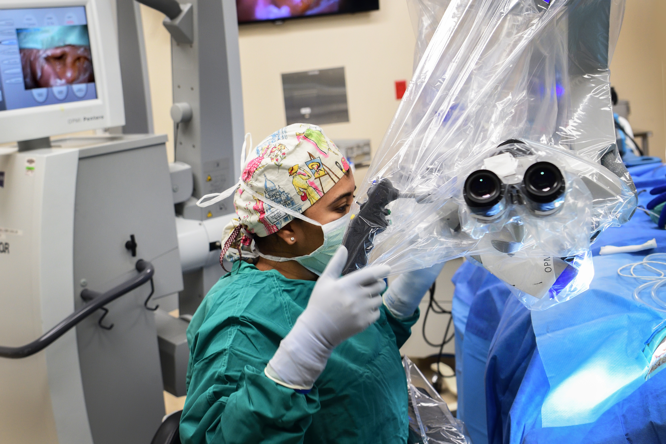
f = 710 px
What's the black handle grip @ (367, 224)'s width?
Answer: The black handle grip @ (367, 224): about 4.3 cm.
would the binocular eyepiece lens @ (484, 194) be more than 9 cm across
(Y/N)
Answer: N.
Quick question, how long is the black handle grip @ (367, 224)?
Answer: About 13.7 cm.
